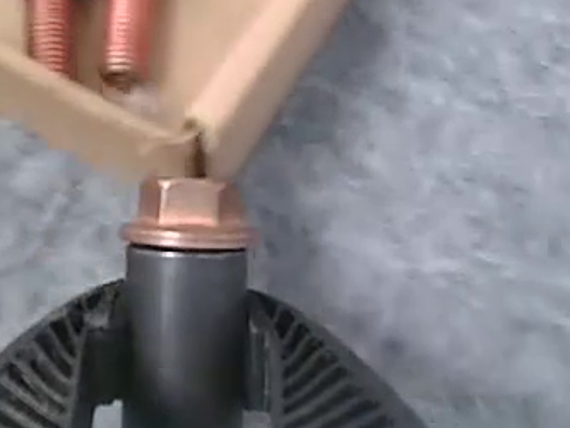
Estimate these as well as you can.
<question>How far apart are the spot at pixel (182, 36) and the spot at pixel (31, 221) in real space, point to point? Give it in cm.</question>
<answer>5.2</answer>
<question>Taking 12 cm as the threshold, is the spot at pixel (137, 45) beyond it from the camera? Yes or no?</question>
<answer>yes</answer>
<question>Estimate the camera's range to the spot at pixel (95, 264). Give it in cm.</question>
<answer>14.2</answer>
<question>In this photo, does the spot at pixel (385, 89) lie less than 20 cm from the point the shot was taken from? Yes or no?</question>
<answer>yes</answer>
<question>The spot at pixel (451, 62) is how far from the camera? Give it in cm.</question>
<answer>16.3</answer>
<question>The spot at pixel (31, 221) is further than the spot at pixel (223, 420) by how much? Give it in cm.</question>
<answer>2.7</answer>
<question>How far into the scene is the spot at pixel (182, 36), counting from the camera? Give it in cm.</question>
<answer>16.5</answer>
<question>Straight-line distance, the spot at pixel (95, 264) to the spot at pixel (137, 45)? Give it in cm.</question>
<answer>4.6</answer>
